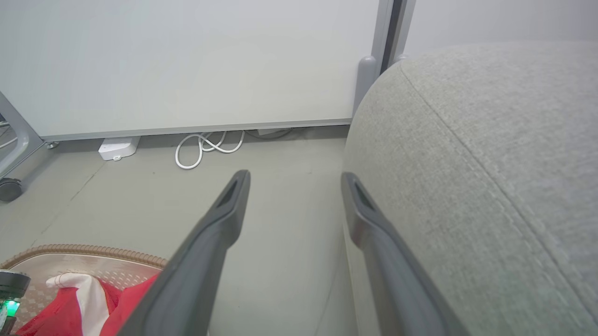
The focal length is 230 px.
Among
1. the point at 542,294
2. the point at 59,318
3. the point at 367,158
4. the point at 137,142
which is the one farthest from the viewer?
the point at 137,142

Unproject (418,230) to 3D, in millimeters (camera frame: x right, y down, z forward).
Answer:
(72, 38, 135)

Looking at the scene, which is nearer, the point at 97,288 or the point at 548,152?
the point at 548,152

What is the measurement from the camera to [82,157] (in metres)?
0.690

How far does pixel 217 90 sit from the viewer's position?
569mm

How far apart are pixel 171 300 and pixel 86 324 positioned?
40.2 cm

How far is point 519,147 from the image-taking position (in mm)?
112

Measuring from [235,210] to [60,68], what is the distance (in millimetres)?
738

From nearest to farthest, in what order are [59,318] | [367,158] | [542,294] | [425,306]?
[425,306], [542,294], [367,158], [59,318]

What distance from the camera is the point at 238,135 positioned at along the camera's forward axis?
73.1 cm

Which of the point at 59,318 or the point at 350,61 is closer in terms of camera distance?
the point at 59,318

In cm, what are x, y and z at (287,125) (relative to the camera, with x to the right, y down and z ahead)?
(-2.7, -11.4, 64.3)

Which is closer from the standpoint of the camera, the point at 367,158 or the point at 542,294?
the point at 542,294

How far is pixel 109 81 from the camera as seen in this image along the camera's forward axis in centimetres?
54.3

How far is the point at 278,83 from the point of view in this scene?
0.559 m

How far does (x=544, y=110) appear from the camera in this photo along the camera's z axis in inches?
4.79

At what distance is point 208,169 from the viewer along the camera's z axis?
626 millimetres

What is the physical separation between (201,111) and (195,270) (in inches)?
24.15

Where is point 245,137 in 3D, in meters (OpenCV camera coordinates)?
(-0.164, -0.091, 0.721)

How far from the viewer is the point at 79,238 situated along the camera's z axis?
48.2 cm

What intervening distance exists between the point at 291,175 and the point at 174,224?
0.290 metres

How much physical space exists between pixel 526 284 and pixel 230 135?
73.1 cm

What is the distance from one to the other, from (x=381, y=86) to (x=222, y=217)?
227 millimetres
